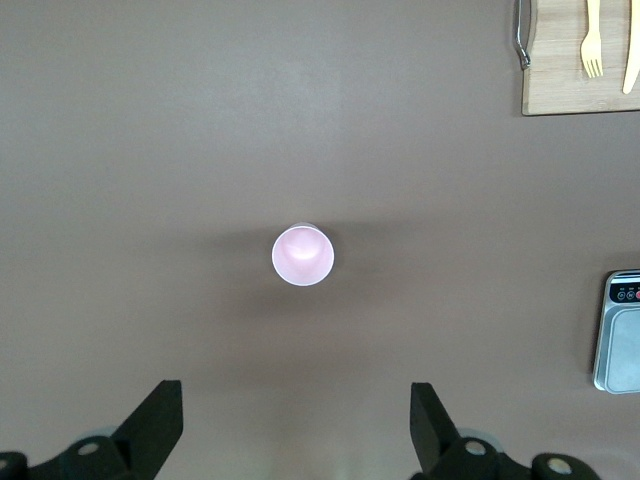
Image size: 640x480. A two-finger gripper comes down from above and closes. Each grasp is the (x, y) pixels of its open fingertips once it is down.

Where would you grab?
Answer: [[268, 256], [337, 253]]

